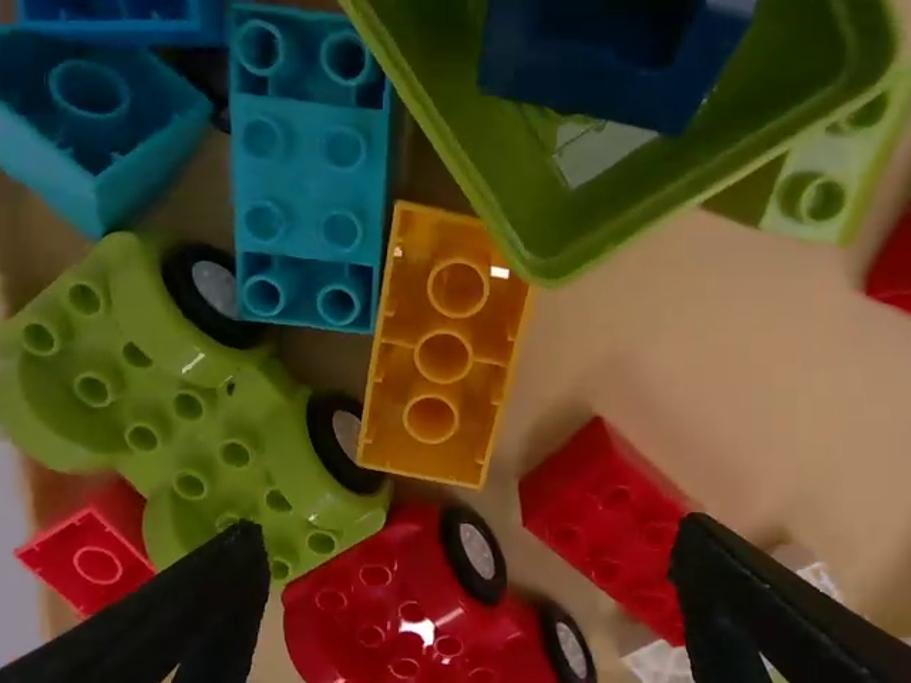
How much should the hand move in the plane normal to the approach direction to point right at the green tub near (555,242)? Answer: 15 millimetres right; 45 millimetres up
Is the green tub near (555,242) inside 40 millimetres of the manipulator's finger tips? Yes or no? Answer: No
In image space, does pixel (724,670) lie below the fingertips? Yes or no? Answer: Yes
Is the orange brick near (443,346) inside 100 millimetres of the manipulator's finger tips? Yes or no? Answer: Yes
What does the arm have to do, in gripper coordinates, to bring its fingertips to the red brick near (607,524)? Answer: 37 millimetres right; 36 millimetres down; 43 millimetres forward
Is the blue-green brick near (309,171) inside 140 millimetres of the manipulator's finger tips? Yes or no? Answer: Yes
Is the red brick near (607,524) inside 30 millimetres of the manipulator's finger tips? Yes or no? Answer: No
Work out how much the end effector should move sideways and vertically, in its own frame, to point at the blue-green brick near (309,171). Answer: 33 millimetres left; 55 millimetres up
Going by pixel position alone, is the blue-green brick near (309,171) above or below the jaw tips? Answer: Above
